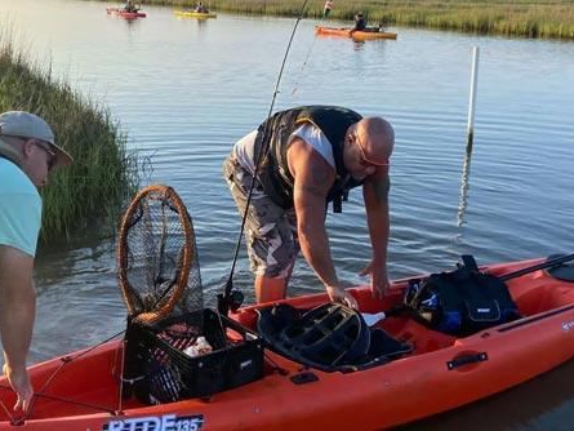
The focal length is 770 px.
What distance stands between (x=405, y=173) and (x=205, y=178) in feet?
9.29

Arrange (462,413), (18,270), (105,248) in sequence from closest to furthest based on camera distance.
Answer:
(18,270)
(462,413)
(105,248)

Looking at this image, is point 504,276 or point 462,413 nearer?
point 462,413

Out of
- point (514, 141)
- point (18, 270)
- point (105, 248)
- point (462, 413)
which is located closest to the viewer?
point (18, 270)

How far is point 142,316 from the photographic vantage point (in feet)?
14.7

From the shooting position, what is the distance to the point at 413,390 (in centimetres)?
476

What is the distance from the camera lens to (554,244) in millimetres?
8434

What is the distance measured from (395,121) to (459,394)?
979cm

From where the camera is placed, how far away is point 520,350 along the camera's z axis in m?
5.29

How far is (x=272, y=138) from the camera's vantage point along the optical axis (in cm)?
521

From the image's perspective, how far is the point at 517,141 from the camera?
13046mm

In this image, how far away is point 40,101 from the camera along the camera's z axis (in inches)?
383

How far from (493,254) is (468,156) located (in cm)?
423

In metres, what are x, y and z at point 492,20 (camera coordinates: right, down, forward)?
(8.98, -8.57, 34.26)

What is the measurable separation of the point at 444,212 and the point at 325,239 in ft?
16.4

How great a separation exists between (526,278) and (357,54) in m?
20.0

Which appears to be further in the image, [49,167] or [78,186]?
[78,186]

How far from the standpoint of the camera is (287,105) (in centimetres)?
1507

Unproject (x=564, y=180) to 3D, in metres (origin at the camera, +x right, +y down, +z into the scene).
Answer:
(3.85, -0.49, 10.91)

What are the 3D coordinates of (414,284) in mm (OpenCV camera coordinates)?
(951, 515, 5803)

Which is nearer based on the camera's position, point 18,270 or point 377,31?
point 18,270

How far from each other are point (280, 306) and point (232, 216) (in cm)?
385

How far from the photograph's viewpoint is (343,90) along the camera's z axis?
58.4ft
